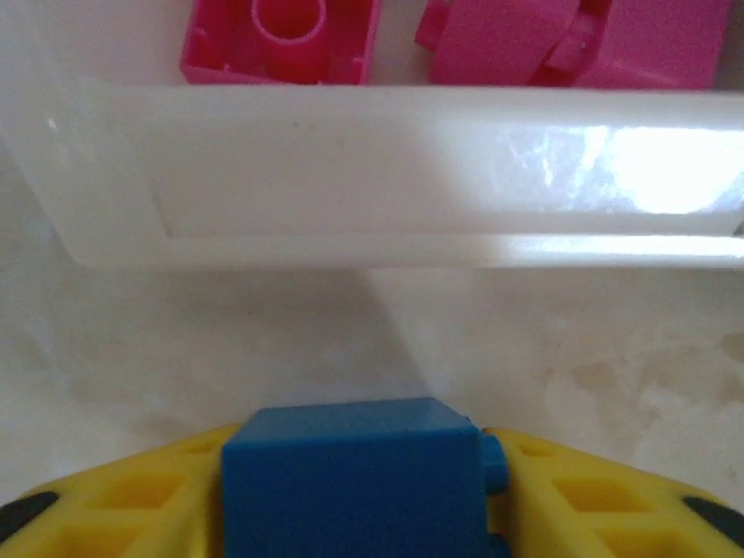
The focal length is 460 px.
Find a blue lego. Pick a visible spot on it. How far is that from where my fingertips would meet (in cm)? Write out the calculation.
Where the fingertips would meet: pixel (368, 449), depth ≈ 9.4 cm
Blue lego: pixel (349, 483), depth ≈ 6.7 cm
Ahead = object depth - fingertip depth = 6.7 - 9.4 = -2.7 cm
Right of the fingertips ≈ -0.3 cm
Down from the fingertips ≈ -0.5 cm
Total distance = sqrt(ahead^2 + right^2 + down^2) = sqrt((-2.7)^2 + (-0.3)^2 + (-0.5)^2) = 2.8 cm
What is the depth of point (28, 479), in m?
0.093
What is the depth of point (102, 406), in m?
0.095
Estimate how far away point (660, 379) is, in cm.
10.2
